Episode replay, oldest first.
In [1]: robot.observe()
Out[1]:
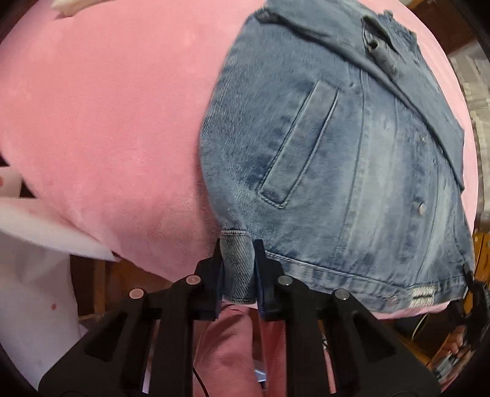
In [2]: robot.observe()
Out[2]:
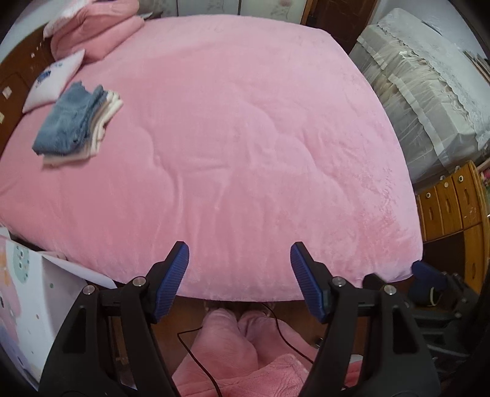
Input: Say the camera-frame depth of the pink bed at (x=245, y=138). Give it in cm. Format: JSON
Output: {"estimate_cm": 52.1}
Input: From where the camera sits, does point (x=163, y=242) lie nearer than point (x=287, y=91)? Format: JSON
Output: {"estimate": true}
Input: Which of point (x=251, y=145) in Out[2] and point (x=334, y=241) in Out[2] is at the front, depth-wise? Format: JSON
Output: {"estimate": "point (x=334, y=241) in Out[2]"}
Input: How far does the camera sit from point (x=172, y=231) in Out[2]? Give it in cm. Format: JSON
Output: {"estimate_cm": 42.1}
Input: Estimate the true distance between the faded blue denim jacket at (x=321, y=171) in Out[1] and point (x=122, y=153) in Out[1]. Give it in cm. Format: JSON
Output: {"estimate_cm": 17.4}
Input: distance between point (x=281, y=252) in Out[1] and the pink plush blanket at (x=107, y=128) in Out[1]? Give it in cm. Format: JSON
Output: {"estimate_cm": 19.2}
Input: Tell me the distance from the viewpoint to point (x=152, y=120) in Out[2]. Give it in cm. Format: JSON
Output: {"estimate_cm": 52.3}
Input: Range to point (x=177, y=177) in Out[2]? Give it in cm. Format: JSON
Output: {"estimate_cm": 46.6}
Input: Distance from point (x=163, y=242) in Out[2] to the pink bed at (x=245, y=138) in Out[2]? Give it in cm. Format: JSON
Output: {"estimate_cm": 35.9}
